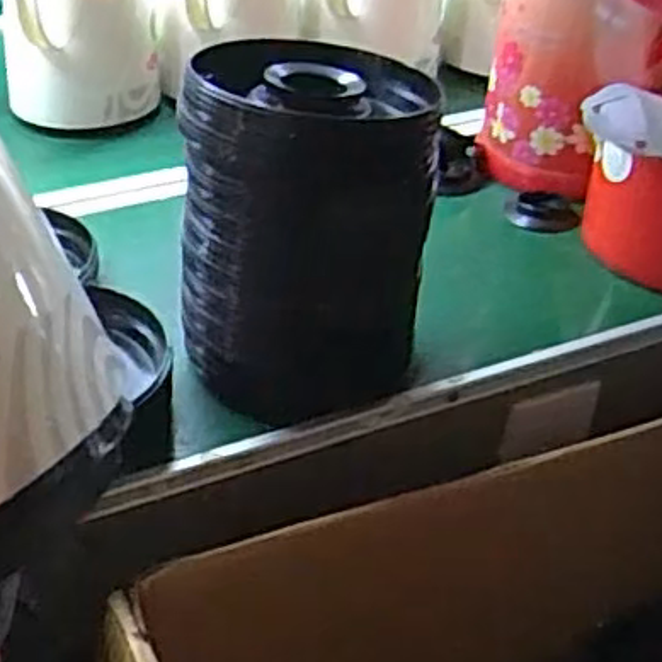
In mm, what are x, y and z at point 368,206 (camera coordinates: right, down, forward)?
(22, -73, 581)

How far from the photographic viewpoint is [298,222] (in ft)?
1.94

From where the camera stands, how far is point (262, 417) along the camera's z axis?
2.131ft

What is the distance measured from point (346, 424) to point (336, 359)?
0.05 m

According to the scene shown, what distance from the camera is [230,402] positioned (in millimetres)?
647

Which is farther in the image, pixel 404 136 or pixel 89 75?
pixel 89 75

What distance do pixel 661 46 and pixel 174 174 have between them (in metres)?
0.43

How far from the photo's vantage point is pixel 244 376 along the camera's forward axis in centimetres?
63.9

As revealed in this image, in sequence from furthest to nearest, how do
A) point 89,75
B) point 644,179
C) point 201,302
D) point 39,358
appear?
point 89,75 > point 644,179 > point 201,302 > point 39,358

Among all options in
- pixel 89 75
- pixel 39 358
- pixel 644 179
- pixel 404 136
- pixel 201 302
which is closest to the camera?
pixel 39 358

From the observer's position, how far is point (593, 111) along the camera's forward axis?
74.2cm

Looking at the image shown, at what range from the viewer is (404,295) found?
0.61 metres

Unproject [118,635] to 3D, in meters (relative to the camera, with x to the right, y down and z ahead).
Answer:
(-0.116, 0.165, 0.537)

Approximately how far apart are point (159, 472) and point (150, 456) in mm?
12

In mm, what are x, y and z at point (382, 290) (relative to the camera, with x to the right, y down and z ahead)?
(30, -25, 607)

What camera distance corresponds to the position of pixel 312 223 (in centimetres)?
59.0

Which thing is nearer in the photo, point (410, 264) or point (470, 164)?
point (410, 264)

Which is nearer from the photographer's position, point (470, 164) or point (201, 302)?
point (201, 302)

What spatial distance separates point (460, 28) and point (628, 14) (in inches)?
15.64

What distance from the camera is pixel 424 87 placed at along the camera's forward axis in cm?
64.3

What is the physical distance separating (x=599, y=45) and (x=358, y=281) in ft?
1.26

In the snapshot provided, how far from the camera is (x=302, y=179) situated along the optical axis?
1.883 feet

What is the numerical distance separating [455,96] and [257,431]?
0.63 metres
